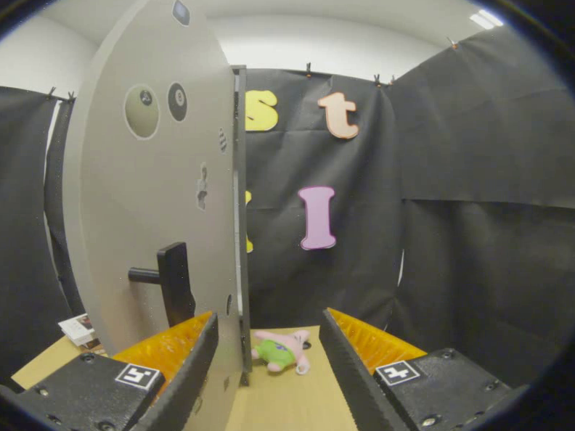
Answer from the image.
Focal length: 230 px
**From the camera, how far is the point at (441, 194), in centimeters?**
80.1 centimeters or so.

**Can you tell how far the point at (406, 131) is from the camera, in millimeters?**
Roughly 960 millimeters from the viewpoint.

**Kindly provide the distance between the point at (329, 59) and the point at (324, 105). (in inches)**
It comes to 15.9 inches.

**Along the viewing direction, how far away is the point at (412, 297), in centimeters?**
Around 96.7 centimeters.

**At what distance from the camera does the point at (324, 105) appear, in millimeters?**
Roughly 1009 millimeters from the viewpoint.

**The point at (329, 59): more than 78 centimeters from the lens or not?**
Yes.

